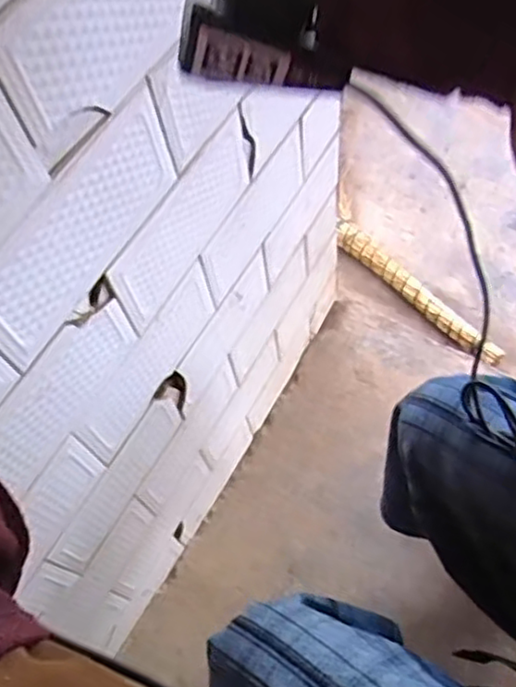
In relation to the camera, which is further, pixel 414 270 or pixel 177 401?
pixel 414 270

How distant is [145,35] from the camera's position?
1.525 feet

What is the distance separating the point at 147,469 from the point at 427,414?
0.328 metres

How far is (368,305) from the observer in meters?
1.186

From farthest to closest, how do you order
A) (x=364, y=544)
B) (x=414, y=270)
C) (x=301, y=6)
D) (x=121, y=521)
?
(x=414, y=270)
(x=364, y=544)
(x=121, y=521)
(x=301, y=6)

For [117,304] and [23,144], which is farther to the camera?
[117,304]

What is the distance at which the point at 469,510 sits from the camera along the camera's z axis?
0.569 metres

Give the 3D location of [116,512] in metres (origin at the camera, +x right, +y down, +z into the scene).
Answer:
(-0.146, 0.183, 0.730)

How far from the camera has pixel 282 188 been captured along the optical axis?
77.3cm

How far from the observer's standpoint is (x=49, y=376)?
20.86 inches

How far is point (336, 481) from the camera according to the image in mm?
1038

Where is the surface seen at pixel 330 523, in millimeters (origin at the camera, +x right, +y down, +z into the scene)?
(114, 279, 1001)

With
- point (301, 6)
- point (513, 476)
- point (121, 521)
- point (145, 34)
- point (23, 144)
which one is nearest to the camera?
point (301, 6)

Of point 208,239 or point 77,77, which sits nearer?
point 77,77

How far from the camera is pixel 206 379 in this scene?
0.808 metres

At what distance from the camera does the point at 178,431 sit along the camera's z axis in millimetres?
800

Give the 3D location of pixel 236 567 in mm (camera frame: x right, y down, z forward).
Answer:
(-28, 335, 981)

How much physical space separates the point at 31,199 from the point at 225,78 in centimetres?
18.6

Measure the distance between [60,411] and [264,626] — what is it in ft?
0.770

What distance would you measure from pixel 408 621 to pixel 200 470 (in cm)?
37.3

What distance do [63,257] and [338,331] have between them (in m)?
0.725

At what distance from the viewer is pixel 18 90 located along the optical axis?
397mm

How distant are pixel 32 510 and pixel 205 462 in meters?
0.348
